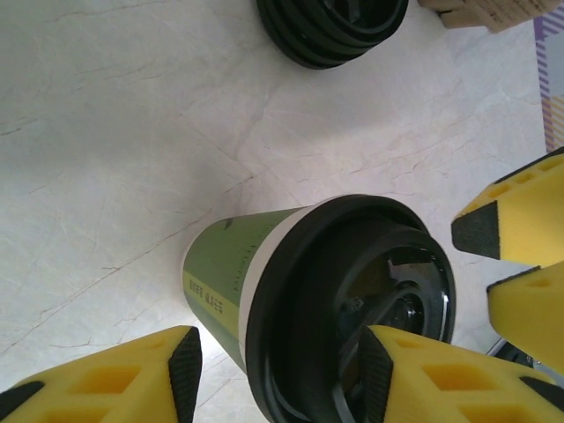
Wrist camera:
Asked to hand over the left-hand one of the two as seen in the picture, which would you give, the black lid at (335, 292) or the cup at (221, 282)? the cup
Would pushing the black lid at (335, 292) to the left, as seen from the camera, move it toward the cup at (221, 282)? yes
